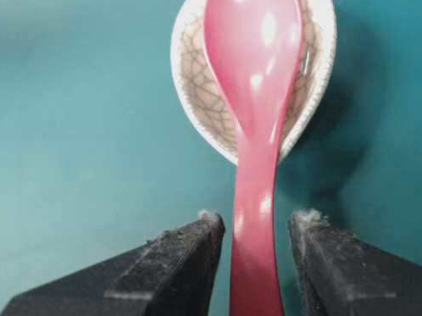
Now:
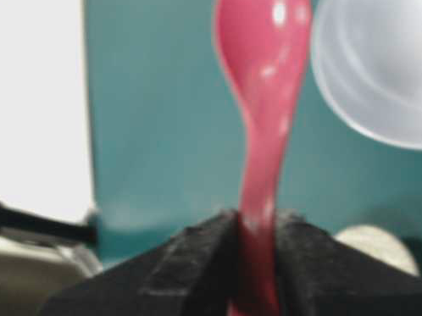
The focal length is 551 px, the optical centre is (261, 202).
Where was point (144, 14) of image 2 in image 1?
out of view
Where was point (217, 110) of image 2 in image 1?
out of view
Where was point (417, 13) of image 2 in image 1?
out of view
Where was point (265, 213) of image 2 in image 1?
moved
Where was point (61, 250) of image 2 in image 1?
out of view
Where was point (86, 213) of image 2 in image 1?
out of view
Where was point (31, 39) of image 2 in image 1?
out of view
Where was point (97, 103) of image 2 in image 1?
out of view
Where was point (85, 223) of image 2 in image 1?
out of view
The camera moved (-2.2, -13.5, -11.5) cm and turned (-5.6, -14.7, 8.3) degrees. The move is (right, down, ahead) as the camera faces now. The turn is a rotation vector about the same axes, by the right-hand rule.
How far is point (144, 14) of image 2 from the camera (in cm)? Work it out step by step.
Match in image 1: out of view, so can't triangulate
Depth ≈ 51.6 cm
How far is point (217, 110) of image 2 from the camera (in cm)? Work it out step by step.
Match in image 1: out of view, so can't triangulate
Depth ≈ 43.5 cm
